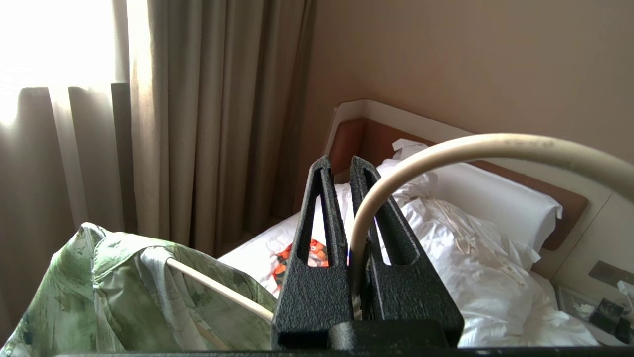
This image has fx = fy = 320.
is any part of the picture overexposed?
yes, the window at the top left is blown out to white.

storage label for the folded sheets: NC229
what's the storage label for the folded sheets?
the label for the folded sheets is NC229.

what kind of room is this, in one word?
bedroom

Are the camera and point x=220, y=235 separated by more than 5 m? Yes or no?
no

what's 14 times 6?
it's 84

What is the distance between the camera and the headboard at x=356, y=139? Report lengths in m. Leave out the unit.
1.76

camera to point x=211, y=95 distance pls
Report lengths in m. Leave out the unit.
1.69

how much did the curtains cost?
can't tell from the photo

